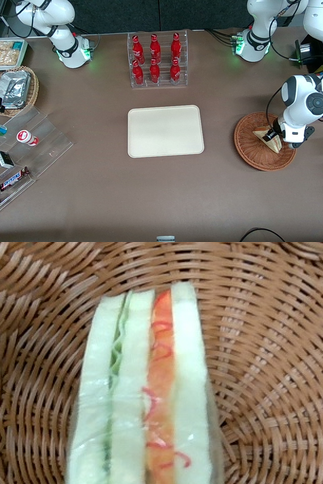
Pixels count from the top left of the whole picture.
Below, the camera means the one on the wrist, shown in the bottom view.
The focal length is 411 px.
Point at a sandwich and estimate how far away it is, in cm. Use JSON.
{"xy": [144, 483], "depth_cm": 13.7}
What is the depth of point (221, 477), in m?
0.150
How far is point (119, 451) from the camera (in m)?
0.143
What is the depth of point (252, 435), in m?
0.218
